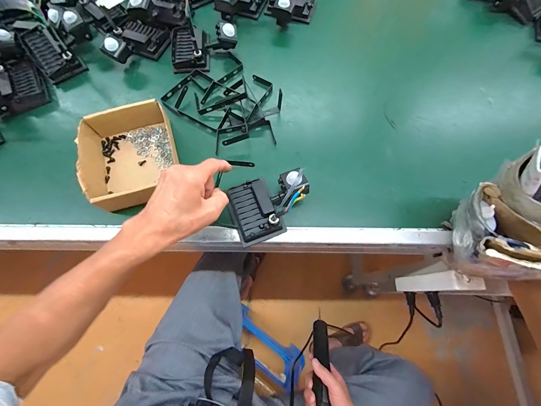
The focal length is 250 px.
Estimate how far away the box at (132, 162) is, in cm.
43.5
